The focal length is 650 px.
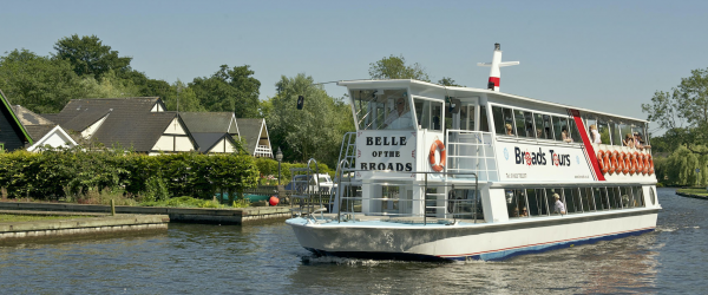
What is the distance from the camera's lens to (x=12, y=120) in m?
40.5

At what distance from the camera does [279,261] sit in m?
18.6

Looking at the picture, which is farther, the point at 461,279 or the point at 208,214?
the point at 208,214

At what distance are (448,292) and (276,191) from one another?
2313cm

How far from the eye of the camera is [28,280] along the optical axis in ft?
48.8

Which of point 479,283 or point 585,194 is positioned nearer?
point 479,283

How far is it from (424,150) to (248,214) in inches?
521

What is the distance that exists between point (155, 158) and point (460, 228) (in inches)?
787

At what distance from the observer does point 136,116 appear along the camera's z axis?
5628 centimetres

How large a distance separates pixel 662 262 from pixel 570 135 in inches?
198

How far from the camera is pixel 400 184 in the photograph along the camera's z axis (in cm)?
1648

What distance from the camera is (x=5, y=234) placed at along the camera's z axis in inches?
791

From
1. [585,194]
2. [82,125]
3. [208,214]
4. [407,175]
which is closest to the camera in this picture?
[407,175]

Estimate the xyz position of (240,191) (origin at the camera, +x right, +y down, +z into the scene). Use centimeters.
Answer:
(-553, 215, 3142)

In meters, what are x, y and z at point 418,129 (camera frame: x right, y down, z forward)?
(1.75, -0.50, 17.56)

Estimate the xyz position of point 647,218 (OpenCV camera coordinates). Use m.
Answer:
(12.25, 2.98, 27.03)

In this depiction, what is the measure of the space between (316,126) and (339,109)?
11.7 metres

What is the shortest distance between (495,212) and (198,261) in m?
8.41

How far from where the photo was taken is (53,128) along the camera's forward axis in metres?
45.8

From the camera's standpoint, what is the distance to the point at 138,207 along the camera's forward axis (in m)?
28.7

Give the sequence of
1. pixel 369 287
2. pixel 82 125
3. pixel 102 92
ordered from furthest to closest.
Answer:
pixel 102 92 > pixel 82 125 > pixel 369 287

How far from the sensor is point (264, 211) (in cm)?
3017

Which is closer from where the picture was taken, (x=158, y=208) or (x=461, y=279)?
(x=461, y=279)
